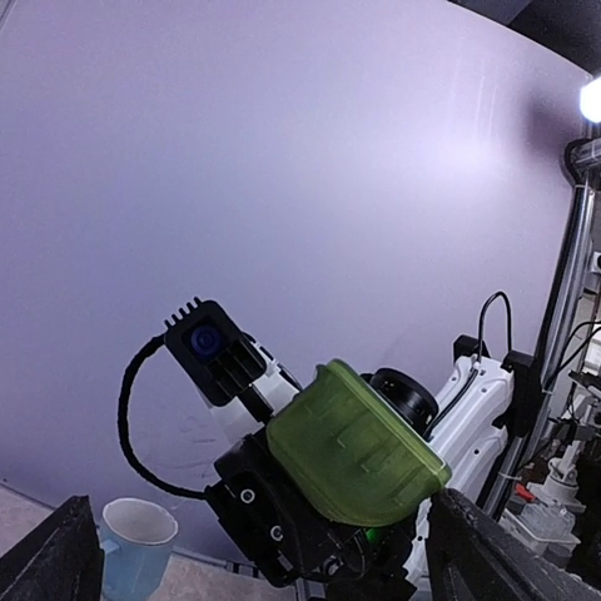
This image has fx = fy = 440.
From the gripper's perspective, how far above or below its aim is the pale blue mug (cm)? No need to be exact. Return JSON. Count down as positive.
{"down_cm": 33}
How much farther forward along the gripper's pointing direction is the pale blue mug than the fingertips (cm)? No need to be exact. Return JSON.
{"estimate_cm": 22}
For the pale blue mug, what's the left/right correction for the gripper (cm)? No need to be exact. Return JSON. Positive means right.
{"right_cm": -13}
